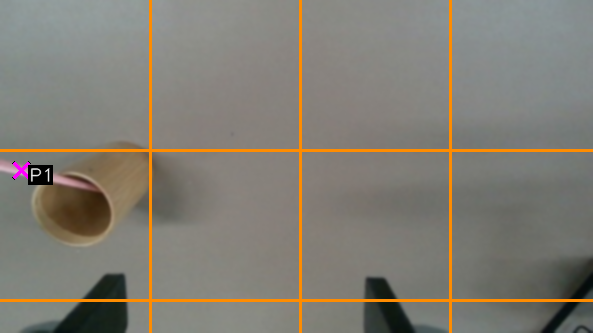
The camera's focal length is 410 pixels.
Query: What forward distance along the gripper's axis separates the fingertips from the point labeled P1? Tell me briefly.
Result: It's 0.184 metres.
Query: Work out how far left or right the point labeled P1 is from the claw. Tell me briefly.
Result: Approximately 0.204 metres left.
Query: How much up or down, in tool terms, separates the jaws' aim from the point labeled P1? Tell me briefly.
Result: Around 0.011 metres up, I think.
